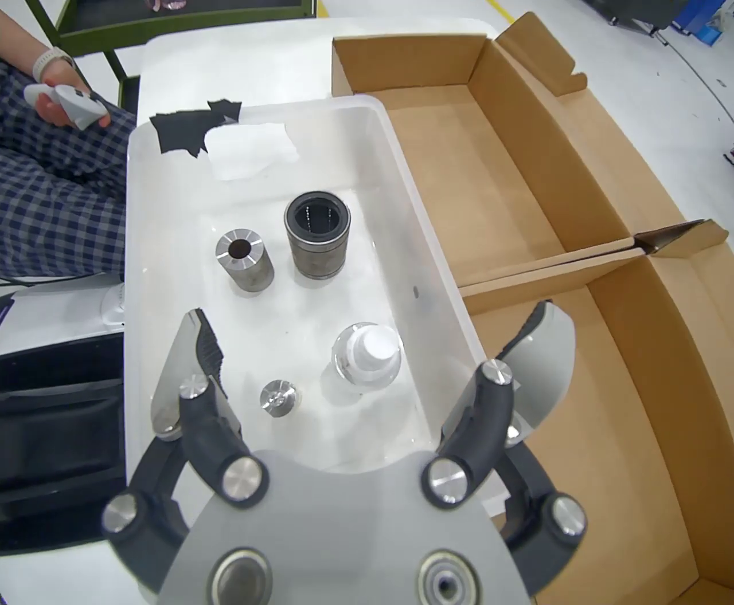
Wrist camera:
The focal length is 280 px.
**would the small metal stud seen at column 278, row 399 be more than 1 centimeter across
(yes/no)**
Yes.

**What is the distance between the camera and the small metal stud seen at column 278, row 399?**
About 18.9 centimeters.

